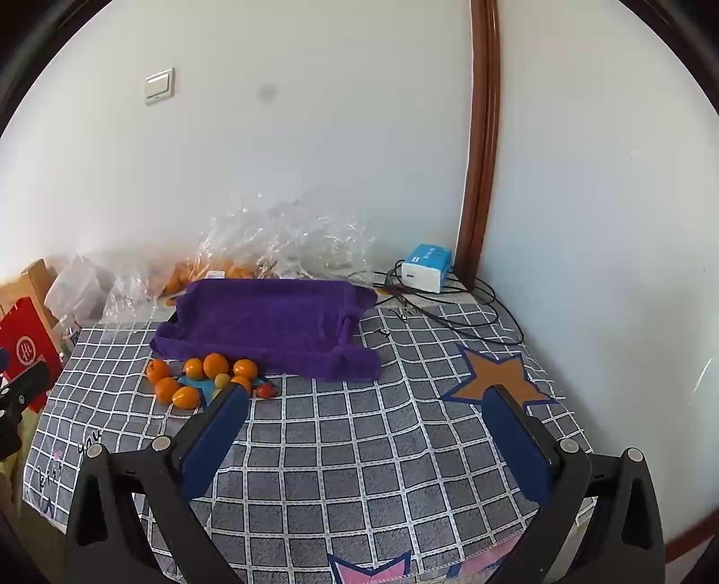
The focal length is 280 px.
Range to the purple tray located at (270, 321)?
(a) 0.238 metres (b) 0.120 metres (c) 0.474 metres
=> (c)
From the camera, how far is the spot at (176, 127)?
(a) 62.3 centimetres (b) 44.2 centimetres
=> (b)
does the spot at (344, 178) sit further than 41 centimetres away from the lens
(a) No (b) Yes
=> (b)
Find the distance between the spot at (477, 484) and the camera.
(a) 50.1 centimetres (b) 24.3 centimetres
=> (b)
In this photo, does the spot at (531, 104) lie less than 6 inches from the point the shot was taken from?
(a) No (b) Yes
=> (a)
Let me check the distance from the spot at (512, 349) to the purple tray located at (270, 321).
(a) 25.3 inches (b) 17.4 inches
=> (b)
